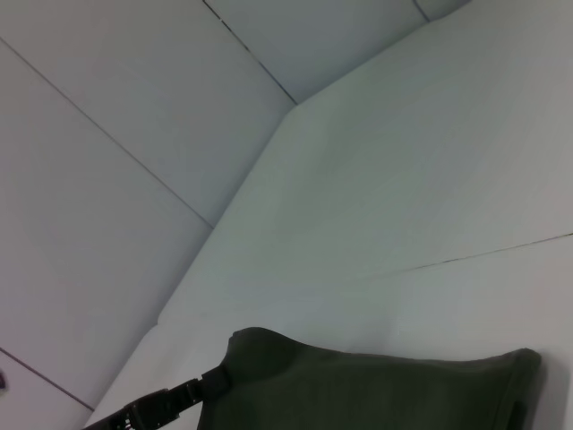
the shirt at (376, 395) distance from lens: 0.42 metres.
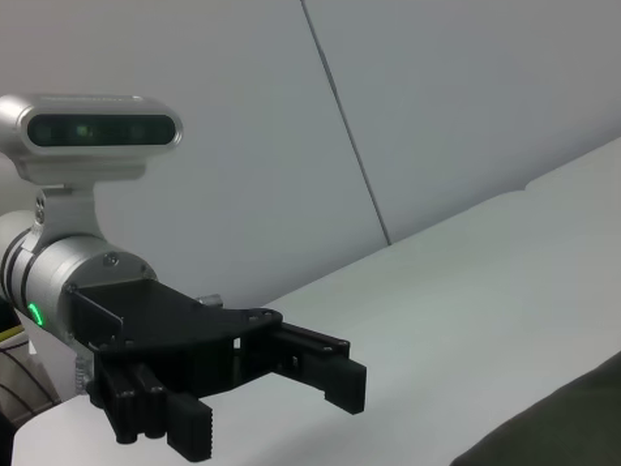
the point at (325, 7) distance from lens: 0.85 metres.
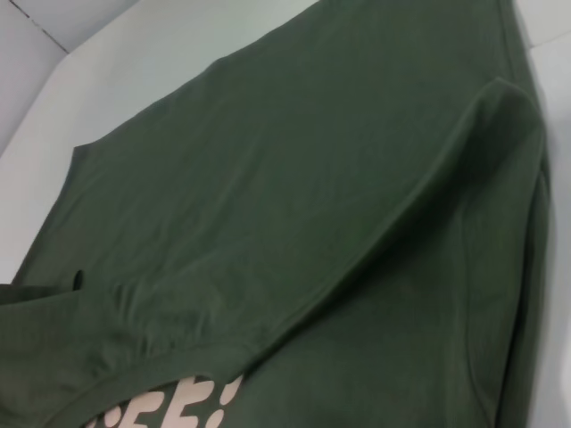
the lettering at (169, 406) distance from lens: 0.31 metres.
